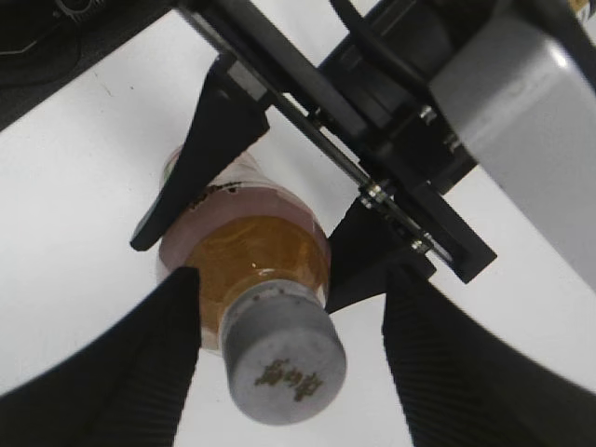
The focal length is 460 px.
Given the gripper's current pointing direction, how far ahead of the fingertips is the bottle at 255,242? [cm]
2.5 cm
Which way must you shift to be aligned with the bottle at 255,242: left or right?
left
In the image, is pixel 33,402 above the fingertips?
no
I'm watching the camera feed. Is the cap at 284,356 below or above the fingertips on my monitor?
below
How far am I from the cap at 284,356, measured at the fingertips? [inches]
0.7 in
